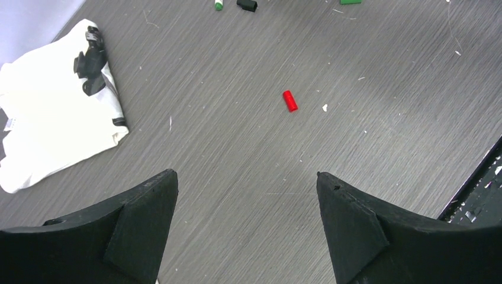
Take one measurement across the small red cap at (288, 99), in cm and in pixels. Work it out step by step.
Physical size ≈ 3.3 cm
Edges: (285, 90), (294, 111)
Apparent size = √((294 - 285)² + (111 - 90)²) = 23 px
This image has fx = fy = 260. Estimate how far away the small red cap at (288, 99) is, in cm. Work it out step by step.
Distance = focal length · physical size / apparent size = 260 · 3.3 / 23 = 37.3 cm
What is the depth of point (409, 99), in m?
0.34
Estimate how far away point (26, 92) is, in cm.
46.7
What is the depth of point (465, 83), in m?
0.33
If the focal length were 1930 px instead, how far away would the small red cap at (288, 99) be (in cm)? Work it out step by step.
Distance = focal length · physical size / apparent size = 1930 · 3.3 / 23 = 276.9 cm
